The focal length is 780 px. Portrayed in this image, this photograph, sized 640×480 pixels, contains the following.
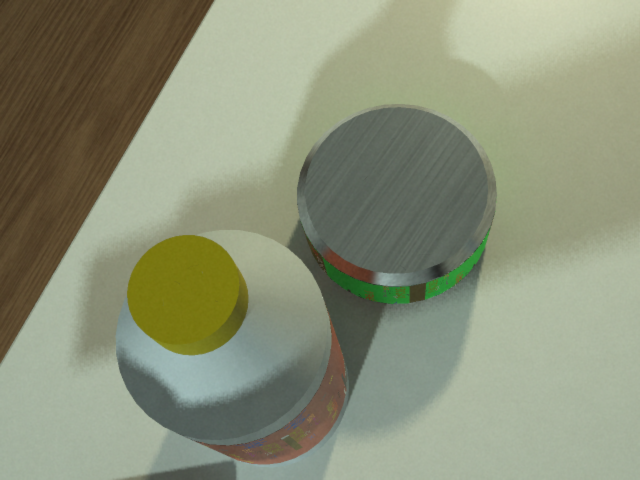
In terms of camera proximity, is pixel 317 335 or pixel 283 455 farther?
pixel 283 455

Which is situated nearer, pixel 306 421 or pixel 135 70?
pixel 306 421

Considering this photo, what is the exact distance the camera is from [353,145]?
13.37 inches

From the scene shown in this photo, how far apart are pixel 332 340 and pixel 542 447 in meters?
0.119

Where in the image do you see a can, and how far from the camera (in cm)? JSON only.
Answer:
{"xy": [397, 203], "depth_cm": 32.8}

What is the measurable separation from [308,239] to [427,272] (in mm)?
53

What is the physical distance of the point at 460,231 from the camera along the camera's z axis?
0.321 metres

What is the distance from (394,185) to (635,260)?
4.45 inches

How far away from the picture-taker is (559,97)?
0.377 m

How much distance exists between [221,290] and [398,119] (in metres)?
0.164

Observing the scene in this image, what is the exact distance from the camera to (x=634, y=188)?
1.171 ft

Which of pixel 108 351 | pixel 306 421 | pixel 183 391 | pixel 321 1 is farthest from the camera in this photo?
pixel 321 1

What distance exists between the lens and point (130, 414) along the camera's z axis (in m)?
0.344

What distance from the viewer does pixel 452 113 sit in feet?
1.245

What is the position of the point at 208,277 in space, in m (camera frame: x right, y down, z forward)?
(-0.029, 0.010, 0.205)

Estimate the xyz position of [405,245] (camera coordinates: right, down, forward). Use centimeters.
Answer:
(3.5, 0.2, 32.1)

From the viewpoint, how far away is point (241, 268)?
22.7 centimetres

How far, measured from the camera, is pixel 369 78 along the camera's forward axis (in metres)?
0.391
